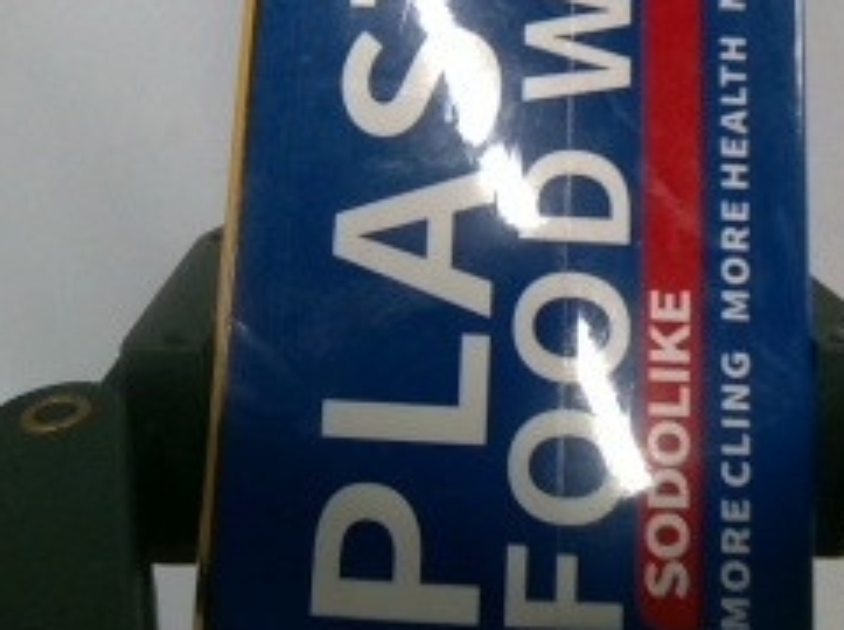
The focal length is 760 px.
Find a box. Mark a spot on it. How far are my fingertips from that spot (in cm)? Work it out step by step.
Where the fingertips would meet: pixel (489, 306), depth ≈ 11.2 cm
Box: pixel (509, 495), depth ≈ 7.3 cm
Forward = object depth − fingertip depth = 7.3 − 11.2 = -3.9 cm
Right of the fingertips ≈ -0.1 cm
Down from the fingertips ≈ 1.5 cm
Total distance = √(forward² + right² + down²) = √((-3.9)² + (-0.1)² + 1.5²) = 4.2 cm
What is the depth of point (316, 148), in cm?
7.8
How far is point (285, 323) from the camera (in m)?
0.075
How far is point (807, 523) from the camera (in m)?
0.071
